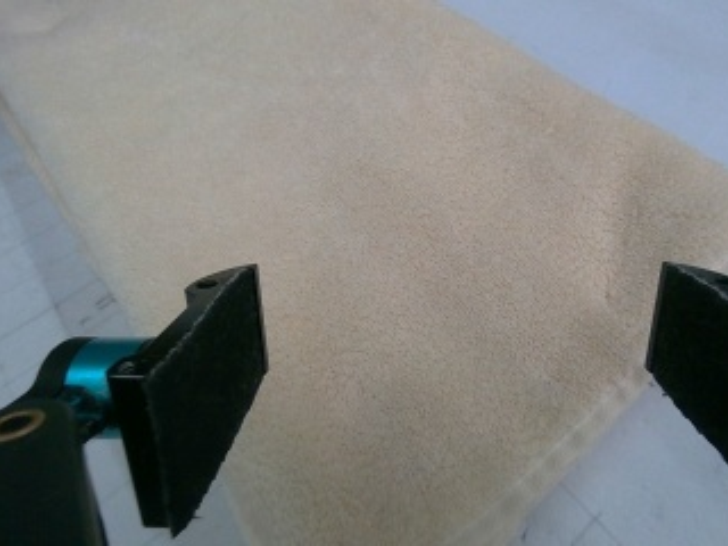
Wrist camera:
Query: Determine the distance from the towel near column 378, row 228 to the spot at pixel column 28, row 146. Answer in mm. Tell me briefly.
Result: 174 millimeters or so.
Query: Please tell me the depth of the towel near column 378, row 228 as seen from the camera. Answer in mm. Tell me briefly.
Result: 180 millimeters or so.
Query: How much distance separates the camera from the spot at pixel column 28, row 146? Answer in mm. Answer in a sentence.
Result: The camera is 238 millimeters from the spot at pixel column 28, row 146.
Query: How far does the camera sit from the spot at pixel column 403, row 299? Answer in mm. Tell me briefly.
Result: 163 millimeters from the camera.
